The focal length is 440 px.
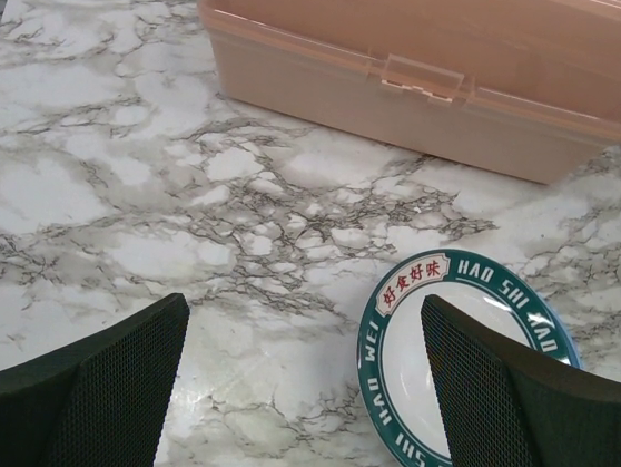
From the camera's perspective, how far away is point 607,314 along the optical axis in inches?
17.15

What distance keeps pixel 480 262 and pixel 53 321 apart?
14.82 inches

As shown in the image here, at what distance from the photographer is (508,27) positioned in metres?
0.346

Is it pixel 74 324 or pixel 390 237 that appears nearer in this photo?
pixel 74 324

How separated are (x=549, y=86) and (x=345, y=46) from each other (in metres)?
0.182

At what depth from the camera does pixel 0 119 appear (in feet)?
1.503

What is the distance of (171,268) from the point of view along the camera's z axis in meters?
0.407

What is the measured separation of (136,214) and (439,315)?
367mm

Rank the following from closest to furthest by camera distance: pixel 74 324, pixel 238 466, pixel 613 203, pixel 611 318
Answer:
pixel 238 466
pixel 74 324
pixel 611 318
pixel 613 203

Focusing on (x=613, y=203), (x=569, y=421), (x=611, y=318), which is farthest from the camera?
(x=613, y=203)

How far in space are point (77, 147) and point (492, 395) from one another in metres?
0.475

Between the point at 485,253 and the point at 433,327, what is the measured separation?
0.350m

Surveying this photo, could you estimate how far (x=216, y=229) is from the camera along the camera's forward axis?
0.430 metres

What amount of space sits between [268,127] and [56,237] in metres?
0.241

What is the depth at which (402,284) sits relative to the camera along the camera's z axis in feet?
1.201

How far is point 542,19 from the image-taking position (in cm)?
33.6

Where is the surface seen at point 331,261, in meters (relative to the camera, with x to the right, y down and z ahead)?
(0.020, 0.028, 0.428)

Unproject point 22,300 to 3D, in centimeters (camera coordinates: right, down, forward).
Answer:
(-24.9, 5.8, 37.9)

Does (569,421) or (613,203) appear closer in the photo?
(569,421)

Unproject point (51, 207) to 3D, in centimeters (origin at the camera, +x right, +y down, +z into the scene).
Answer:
(-24.7, -2.4, 42.1)

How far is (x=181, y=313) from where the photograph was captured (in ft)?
0.485

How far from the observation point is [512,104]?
391mm
